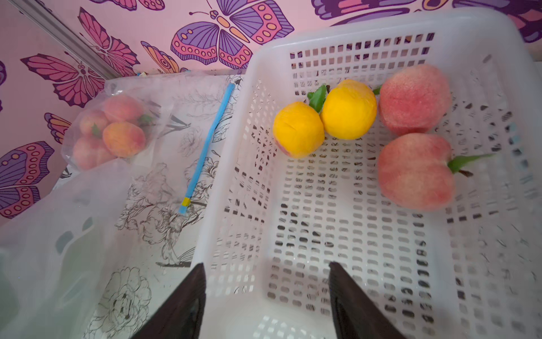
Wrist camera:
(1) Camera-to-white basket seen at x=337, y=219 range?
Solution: 9.8 inches
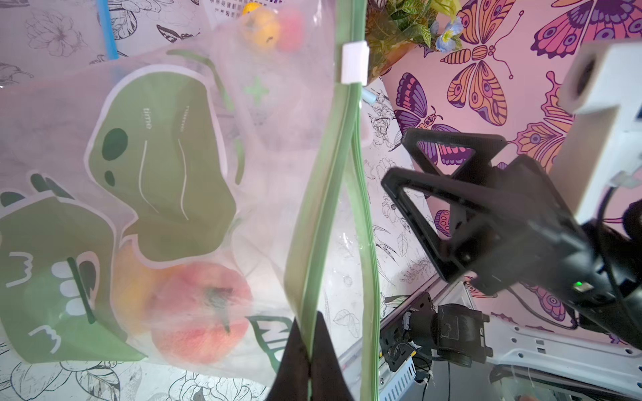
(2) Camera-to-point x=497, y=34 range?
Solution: 20.4 inches
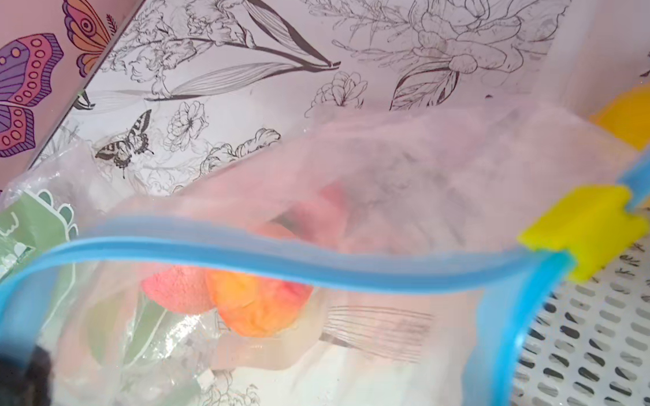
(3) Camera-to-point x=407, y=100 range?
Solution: 15.2 inches
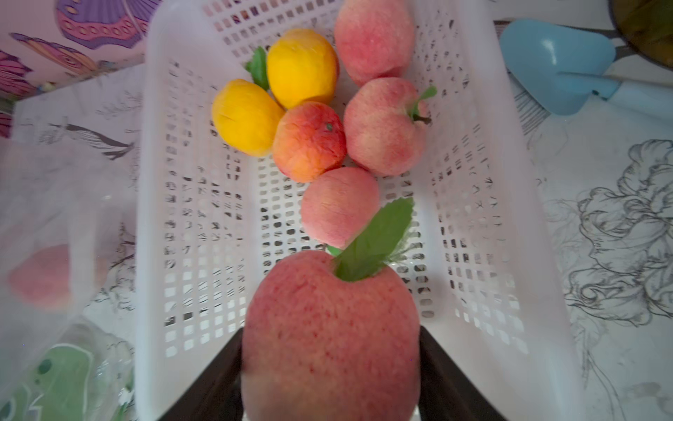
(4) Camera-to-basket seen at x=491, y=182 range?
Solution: 5.6 inches
